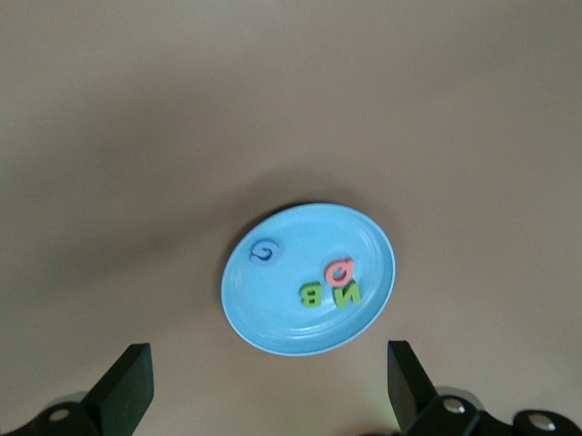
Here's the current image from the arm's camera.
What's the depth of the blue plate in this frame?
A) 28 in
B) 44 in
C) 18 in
C)
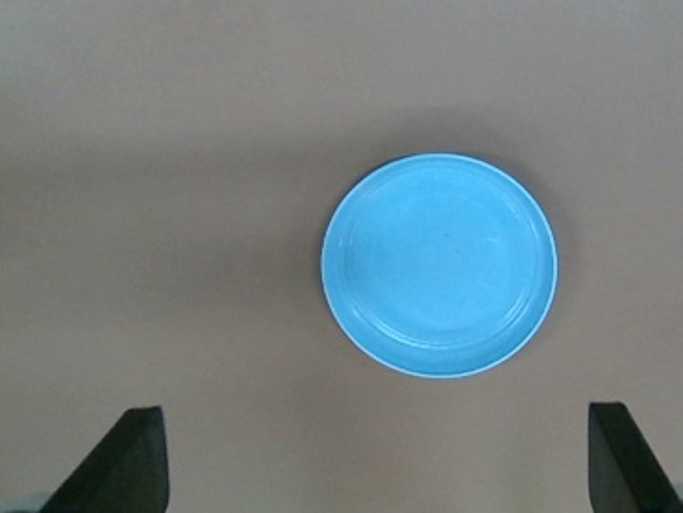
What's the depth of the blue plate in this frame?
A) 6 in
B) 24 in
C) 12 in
B)
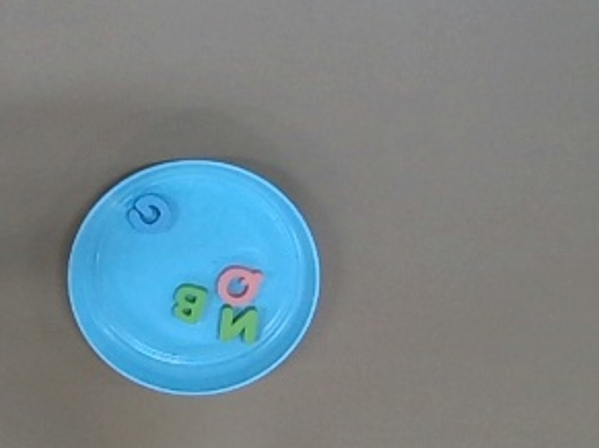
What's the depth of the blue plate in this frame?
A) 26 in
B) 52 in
A)
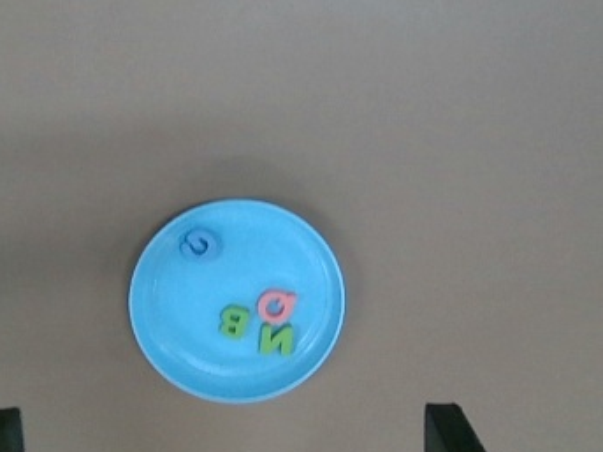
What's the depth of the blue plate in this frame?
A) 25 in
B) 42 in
A)
